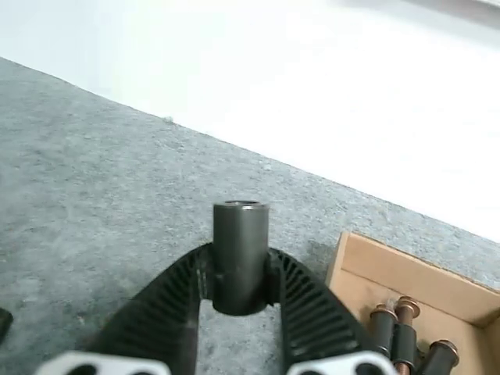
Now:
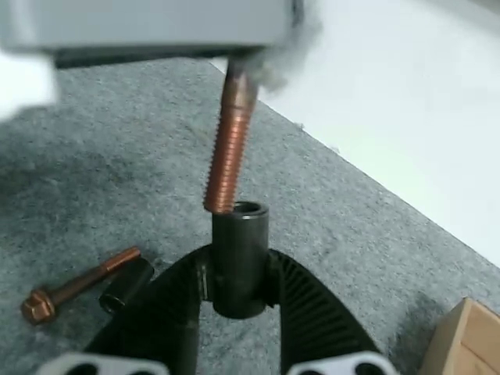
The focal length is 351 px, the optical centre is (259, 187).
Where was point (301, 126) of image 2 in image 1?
[170, 119]
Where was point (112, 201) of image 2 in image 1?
out of view
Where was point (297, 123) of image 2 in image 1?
[165, 117]
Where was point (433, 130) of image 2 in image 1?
[287, 91]
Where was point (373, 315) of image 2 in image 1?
hidden
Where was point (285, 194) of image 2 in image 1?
[163, 191]
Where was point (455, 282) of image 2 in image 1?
[341, 221]
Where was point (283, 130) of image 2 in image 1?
[151, 128]
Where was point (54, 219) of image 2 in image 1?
out of view
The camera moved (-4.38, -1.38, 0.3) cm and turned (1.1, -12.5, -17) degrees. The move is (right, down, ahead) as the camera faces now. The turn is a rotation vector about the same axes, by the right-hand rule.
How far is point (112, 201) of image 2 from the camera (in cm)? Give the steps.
Same point in image 1: out of view, so can't triangulate
Depth by eye ~ 26.8 cm
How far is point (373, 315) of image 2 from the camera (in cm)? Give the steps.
Same point in image 1: hidden, so can't triangulate
Depth by eye ~ 28.0 cm
